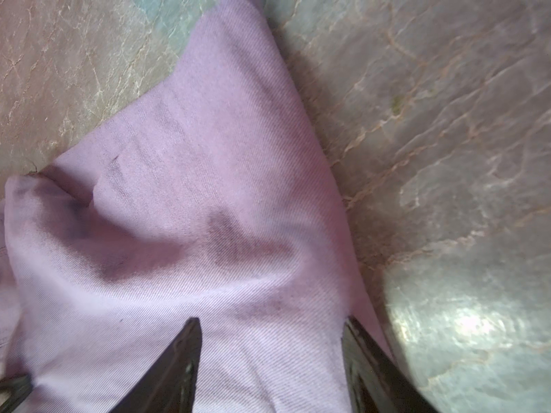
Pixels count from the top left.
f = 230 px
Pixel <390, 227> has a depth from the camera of 0.120 metres.
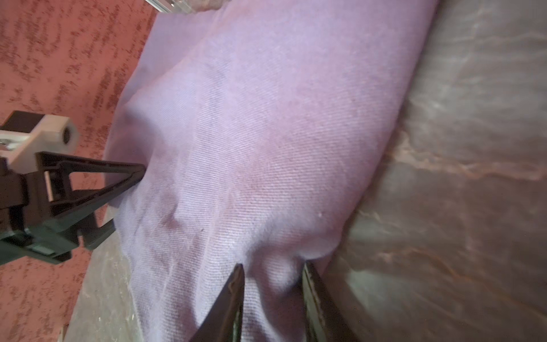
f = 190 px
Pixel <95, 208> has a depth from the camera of 0.184 metres.
